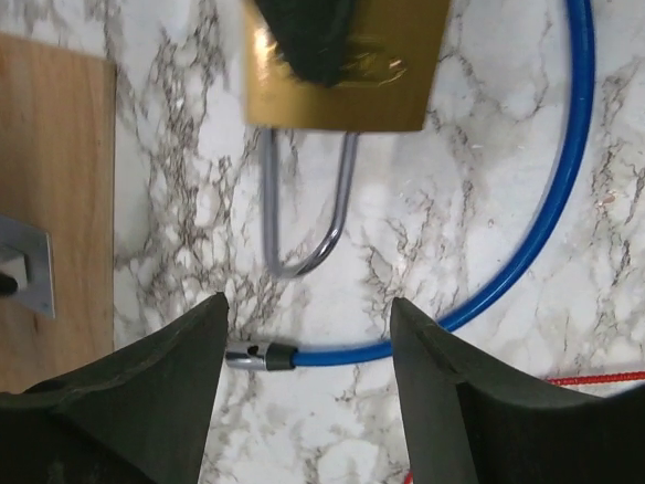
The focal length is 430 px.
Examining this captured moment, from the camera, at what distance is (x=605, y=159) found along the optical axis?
251 millimetres

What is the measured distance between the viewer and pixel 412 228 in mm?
305

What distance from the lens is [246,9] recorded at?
118 millimetres

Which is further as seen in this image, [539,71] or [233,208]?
[233,208]

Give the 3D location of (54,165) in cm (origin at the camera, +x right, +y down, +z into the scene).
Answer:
(-24.2, -6.9, 39.3)

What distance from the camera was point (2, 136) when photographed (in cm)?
40.4

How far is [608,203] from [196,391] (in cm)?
26.0

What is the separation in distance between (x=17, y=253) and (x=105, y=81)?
213mm

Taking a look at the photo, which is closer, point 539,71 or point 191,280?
point 539,71

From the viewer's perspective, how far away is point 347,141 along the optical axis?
30.3 centimetres

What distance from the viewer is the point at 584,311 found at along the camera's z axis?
28.0 centimetres

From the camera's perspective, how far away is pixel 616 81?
238mm

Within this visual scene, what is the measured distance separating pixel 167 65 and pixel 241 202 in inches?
4.65

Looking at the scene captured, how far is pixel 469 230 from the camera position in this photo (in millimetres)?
291

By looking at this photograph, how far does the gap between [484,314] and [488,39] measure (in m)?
0.179

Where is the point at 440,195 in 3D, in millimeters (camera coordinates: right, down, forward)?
(79, -31, 292)

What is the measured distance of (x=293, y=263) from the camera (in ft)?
1.145

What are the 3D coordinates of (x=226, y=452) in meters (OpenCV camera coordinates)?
(-0.101, 0.222, 0.449)

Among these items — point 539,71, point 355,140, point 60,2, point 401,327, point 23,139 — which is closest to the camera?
point 401,327

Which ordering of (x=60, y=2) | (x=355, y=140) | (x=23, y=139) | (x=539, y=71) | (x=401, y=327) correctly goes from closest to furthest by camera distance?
(x=401, y=327) < (x=539, y=71) < (x=355, y=140) < (x=60, y=2) < (x=23, y=139)

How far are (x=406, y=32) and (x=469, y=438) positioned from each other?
0.336 ft

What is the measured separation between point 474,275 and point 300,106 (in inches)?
8.38
